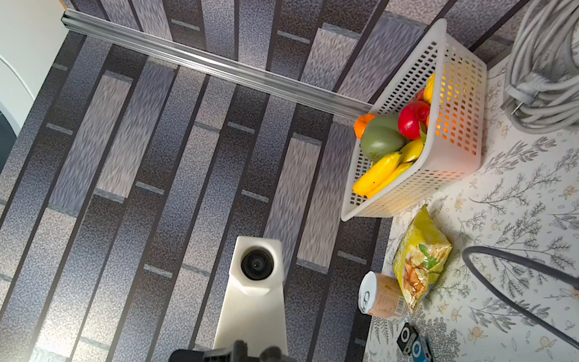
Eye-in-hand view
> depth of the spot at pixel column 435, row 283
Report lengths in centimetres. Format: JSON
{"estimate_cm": 55.0}
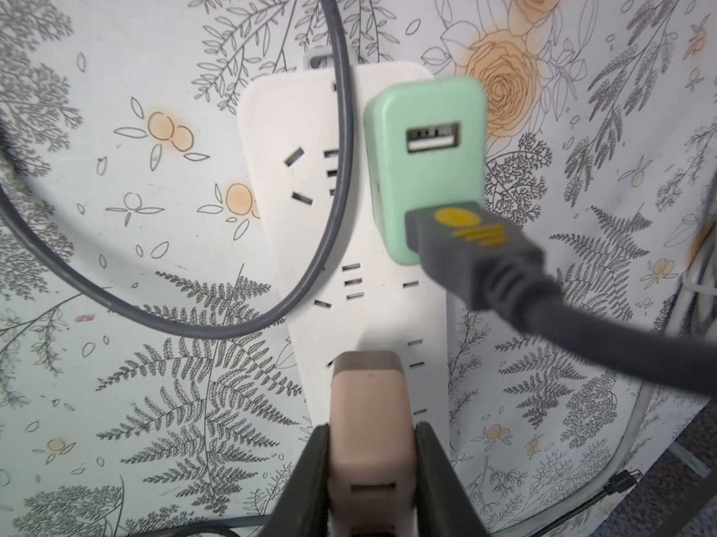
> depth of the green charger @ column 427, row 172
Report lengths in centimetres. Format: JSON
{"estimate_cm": 7.2}
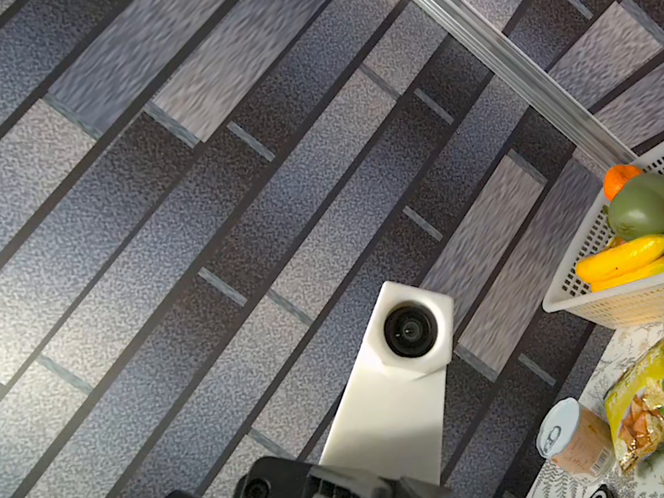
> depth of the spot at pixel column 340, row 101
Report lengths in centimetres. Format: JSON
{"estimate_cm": 78.1}
